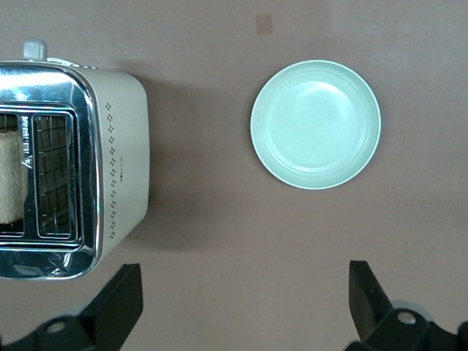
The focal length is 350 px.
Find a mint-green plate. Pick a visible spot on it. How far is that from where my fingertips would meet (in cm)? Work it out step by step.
Where the fingertips would meet: pixel (247, 270), depth: about 16.4 cm
Mint-green plate: pixel (316, 120), depth: about 54.9 cm
Forward = object depth - fingertip depth = 54.9 - 16.4 = 38.5 cm
Right of the fingertips: about 8.3 cm
Down from the fingertips: about -8.9 cm
Distance = sqrt(forward^2 + right^2 + down^2) = sqrt(38.5^2 + 8.3^2 + (-8.9)^2) = 40.4 cm
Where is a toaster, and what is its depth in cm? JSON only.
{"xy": [79, 116], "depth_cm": 37.4}
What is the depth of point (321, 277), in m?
0.59
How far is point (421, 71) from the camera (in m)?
0.55
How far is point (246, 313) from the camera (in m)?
0.60
